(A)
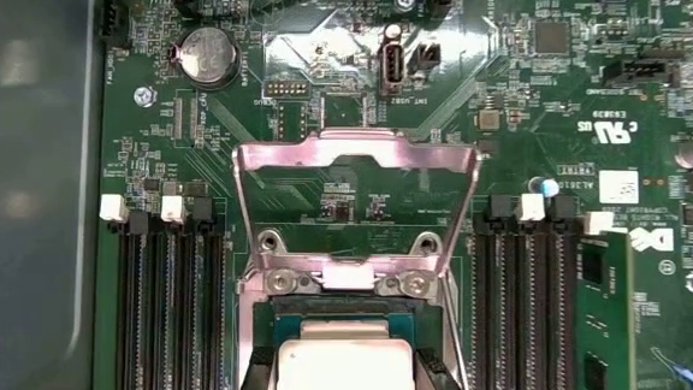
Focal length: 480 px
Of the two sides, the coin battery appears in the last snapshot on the left.
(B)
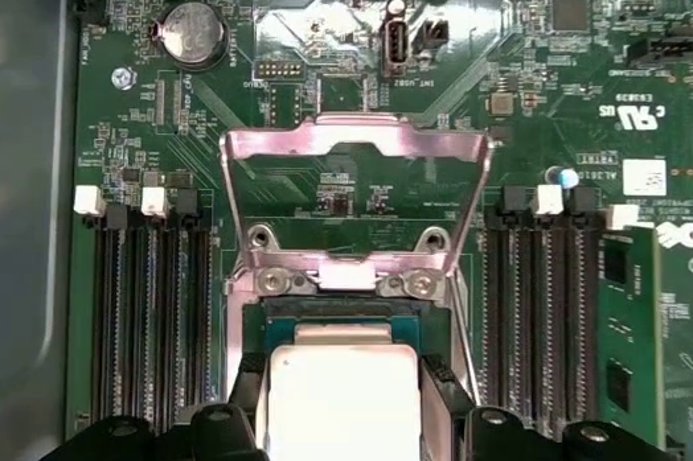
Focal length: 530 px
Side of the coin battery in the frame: left.
